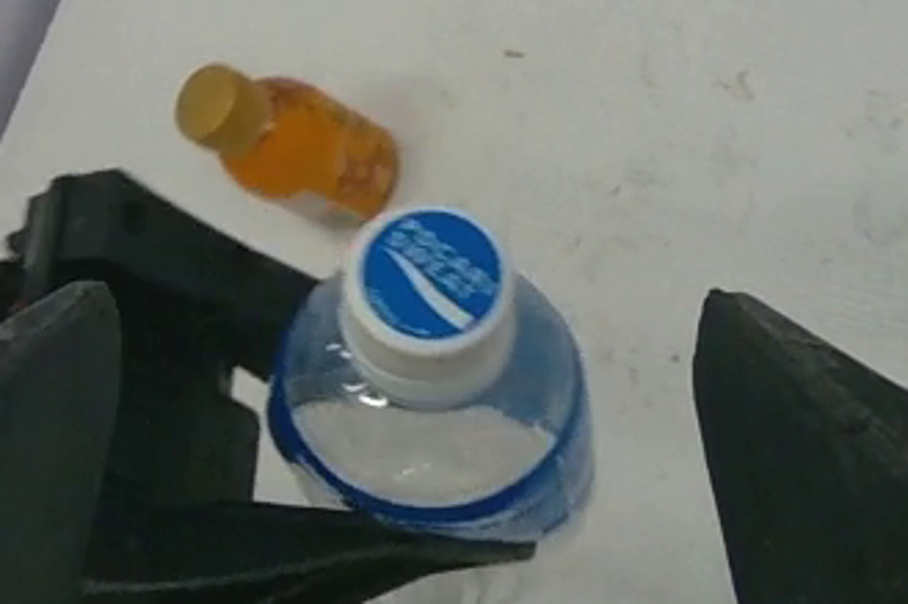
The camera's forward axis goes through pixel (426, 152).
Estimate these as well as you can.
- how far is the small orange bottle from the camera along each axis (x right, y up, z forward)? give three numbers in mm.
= (-61, 2, 587)
